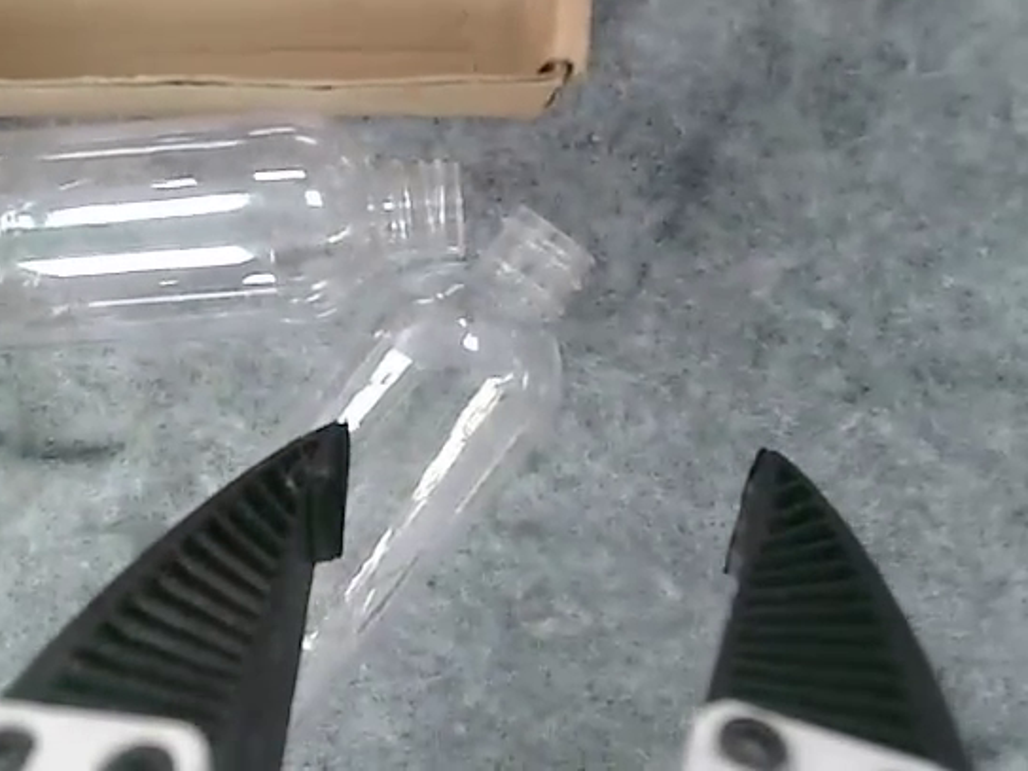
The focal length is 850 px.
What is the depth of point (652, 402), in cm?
18.2
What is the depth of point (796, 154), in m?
0.173
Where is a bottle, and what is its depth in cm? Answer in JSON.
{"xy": [453, 391], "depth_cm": 18.4}
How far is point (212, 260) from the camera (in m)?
0.183
